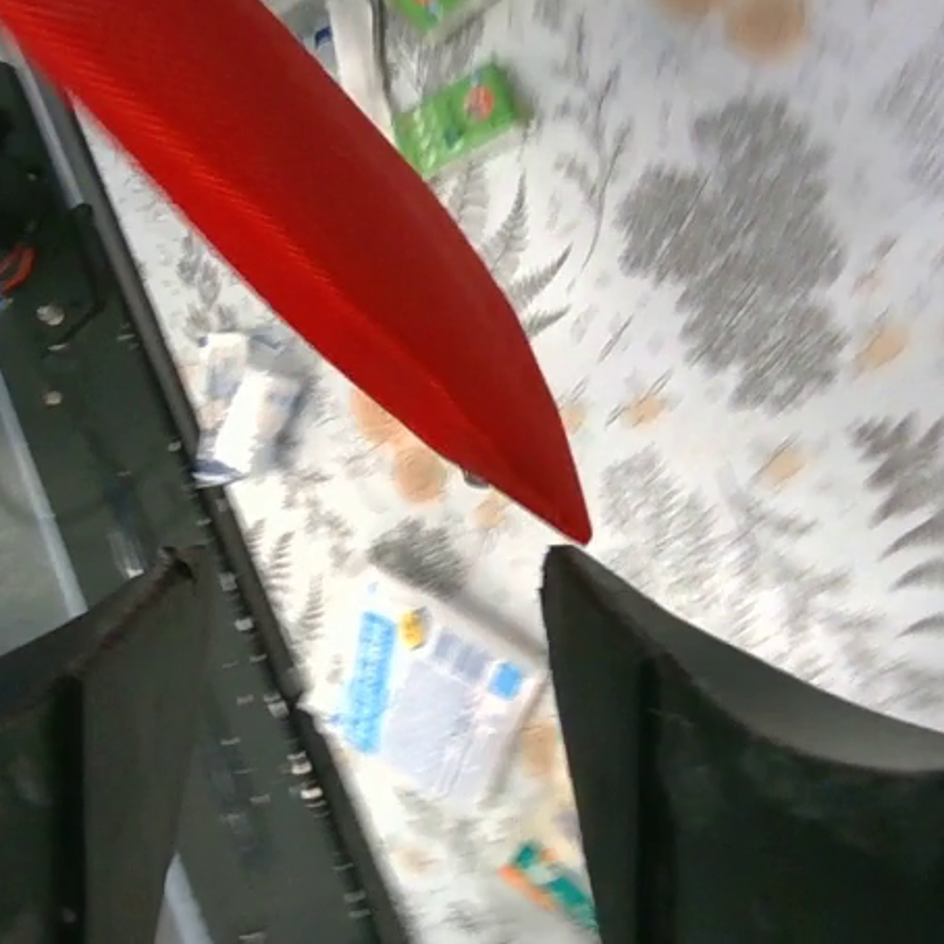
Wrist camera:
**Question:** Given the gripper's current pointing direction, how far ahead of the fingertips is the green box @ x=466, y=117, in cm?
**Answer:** Approximately 30.8 cm

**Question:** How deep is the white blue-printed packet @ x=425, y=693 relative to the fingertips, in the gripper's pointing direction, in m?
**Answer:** Approximately 0.107 m

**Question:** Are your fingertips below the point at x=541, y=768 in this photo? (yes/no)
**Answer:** No

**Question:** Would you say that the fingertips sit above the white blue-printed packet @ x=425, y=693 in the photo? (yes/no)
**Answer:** Yes

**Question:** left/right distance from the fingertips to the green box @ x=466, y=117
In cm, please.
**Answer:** 4.1 cm to the right

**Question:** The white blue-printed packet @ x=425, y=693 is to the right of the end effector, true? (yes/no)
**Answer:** Yes

